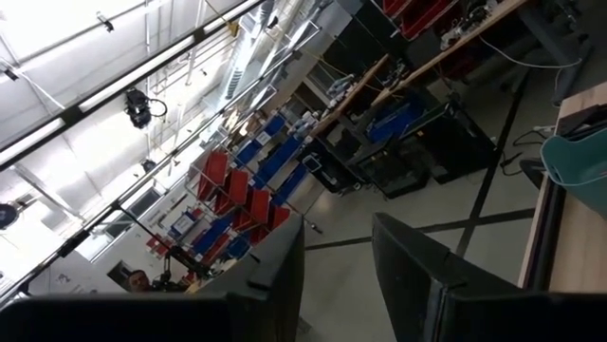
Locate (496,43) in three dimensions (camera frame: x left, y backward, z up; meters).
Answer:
(-1.493, -2.373, 1.018)

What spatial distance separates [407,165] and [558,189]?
230.4cm

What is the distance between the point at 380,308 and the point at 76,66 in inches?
138.57

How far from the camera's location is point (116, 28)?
3074 millimetres

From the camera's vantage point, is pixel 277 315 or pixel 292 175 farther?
pixel 292 175

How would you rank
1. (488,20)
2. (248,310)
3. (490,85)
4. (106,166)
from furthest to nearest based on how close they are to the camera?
(106,166), (490,85), (488,20), (248,310)

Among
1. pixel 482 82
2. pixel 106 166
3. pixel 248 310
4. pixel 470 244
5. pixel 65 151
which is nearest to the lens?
pixel 248 310

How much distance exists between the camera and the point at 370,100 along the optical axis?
3528mm

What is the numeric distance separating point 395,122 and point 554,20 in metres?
1.390

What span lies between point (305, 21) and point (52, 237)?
4435 millimetres

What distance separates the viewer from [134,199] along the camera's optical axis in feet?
13.896

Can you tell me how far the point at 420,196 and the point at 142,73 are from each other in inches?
99.75

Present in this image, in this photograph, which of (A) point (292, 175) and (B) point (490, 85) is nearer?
(B) point (490, 85)

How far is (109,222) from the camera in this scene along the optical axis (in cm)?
391.7

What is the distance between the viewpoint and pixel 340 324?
2.159 meters

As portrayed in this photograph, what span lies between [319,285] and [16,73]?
3.203 metres

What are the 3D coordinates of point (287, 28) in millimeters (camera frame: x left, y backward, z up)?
(274, -4754, 2263)

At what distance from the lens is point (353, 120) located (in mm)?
3557

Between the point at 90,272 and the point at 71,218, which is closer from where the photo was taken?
the point at 90,272

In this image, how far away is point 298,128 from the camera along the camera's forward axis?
3959 mm

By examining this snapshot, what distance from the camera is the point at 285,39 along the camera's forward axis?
481.5cm

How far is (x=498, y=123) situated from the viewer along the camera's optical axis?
2.370 meters

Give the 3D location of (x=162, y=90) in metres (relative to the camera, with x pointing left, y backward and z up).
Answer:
(1.979, -4.229, 1.148)
